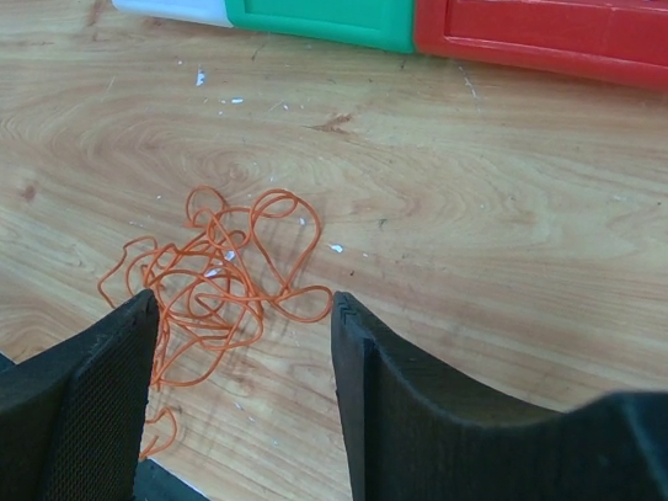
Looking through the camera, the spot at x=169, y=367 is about 11.3 in away.
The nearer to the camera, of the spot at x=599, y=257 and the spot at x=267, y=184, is the spot at x=599, y=257.
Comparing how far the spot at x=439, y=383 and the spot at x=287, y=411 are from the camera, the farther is the spot at x=287, y=411.
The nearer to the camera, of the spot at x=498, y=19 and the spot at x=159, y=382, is the spot at x=498, y=19.
